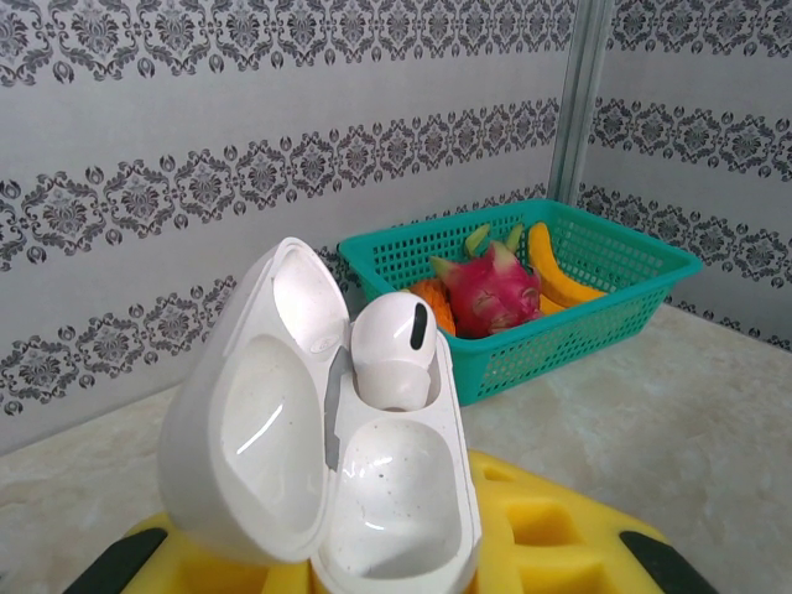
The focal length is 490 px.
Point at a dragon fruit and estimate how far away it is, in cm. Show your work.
Location: (493, 291)
Opposite edges: (450, 300), (526, 271)
Size in pixels = √((526 - 450)² + (300 - 271)²) = 81 px
Actual size ≈ 9.0 cm
Depth = focal length · actual size / size in pixels = 490 · 9.0 / 81 = 54.4 cm
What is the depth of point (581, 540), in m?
0.06
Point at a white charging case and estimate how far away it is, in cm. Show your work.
Location: (285, 470)
Opposite edges: (197, 363), (478, 517)
Size in pixels = √((478 - 197)² + (517 - 363)²) = 320 px
Actual size ≈ 4.0 cm
Depth = focal length · actual size / size in pixels = 490 · 4.0 / 320 = 6.1 cm
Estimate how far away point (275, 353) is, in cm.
6.8
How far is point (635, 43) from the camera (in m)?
0.67
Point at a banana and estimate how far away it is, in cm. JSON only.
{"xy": [564, 291], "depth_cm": 57.9}
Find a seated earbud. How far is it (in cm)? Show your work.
Location: (394, 333)
Opposite edges: (351, 348), (434, 352)
Size in pixels = √((434 - 351)² + (352 - 348)²) = 83 px
Actual size ≈ 1.4 cm
Depth = focal length · actual size / size in pixels = 490 · 1.4 / 83 = 8.3 cm
